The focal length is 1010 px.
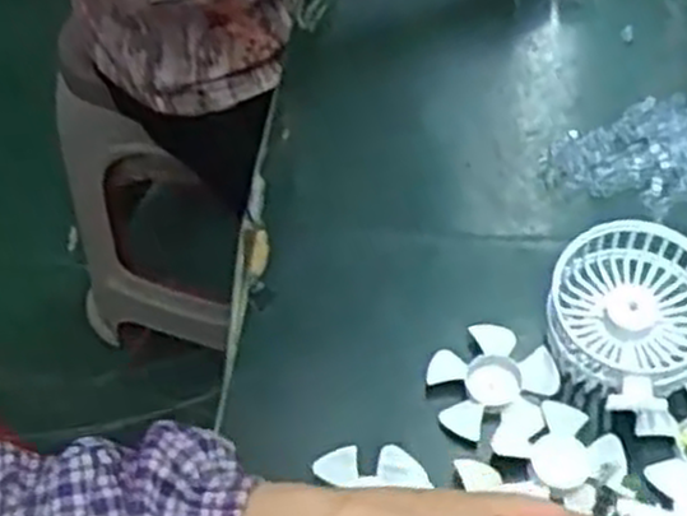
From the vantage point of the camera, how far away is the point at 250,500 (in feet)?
1.308

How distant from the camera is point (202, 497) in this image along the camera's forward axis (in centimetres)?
40.4

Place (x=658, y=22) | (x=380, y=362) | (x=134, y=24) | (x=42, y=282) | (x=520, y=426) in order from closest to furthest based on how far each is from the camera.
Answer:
(x=520, y=426) → (x=380, y=362) → (x=658, y=22) → (x=134, y=24) → (x=42, y=282)

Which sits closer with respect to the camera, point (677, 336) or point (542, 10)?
point (677, 336)

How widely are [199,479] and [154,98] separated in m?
0.592

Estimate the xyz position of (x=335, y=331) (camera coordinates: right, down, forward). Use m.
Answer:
(-0.005, 0.046, 0.626)

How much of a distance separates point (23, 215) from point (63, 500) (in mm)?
1493

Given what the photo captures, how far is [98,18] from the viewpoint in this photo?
899 mm

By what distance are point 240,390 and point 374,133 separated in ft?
0.693

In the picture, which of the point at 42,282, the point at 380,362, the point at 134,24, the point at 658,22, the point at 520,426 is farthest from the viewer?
the point at 42,282

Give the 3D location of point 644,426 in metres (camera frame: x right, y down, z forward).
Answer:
(0.161, 0.090, 0.532)

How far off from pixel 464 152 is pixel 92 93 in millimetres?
567

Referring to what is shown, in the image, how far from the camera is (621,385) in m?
0.517

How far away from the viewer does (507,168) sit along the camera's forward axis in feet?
2.200

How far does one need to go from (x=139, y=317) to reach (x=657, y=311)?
983mm

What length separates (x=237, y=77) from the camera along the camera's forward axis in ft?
3.020

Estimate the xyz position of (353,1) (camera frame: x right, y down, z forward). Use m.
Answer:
(0.008, -0.197, 0.787)

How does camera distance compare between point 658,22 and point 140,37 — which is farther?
point 140,37

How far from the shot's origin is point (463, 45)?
0.800 m

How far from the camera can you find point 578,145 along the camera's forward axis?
2.214 feet

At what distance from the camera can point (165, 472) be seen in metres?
0.402

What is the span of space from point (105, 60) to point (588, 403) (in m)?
0.612

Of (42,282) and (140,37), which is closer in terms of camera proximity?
(140,37)
